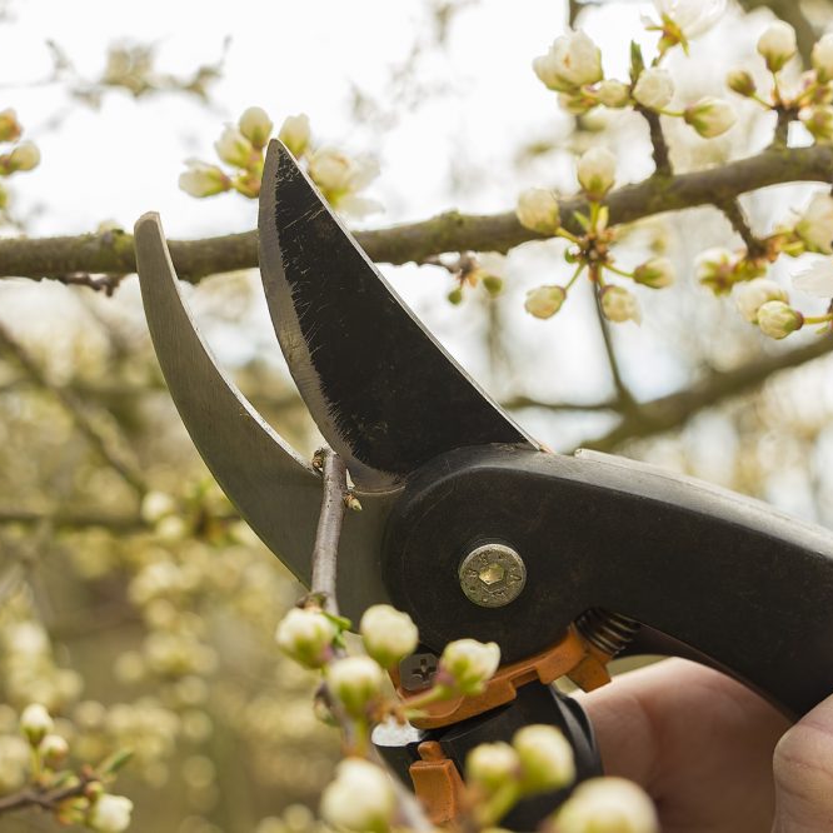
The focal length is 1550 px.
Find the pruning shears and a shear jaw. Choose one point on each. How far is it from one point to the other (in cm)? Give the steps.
Pruning shears: at (499, 515), depth ≈ 22.4 cm
Shear jaw: at (250, 442), depth ≈ 22.1 cm
Difference across the image ≈ 3.7 cm
Depth difference = 22.4 − 22.1 = 0.3 cm
Total distance = √(difference across the image² + depth difference²) = √(3.7² + 0.3²) = 3.7 cm
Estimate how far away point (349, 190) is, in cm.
25.7
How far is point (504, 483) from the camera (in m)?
0.22
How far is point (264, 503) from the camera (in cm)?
22.3
